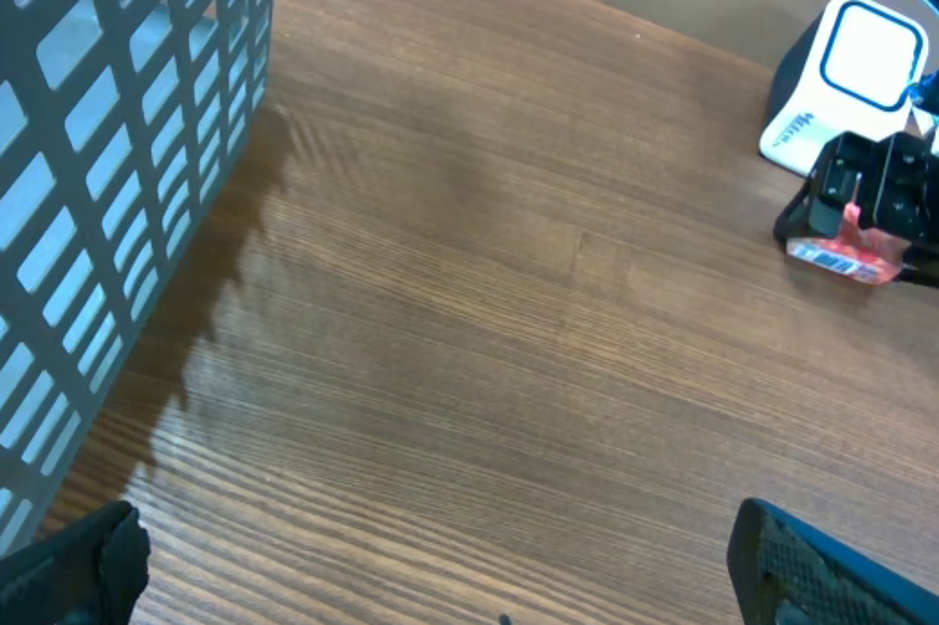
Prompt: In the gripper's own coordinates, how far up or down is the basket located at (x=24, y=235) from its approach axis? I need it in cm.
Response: up: 2.6

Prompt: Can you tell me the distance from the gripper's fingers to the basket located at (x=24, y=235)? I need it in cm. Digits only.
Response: 13.6

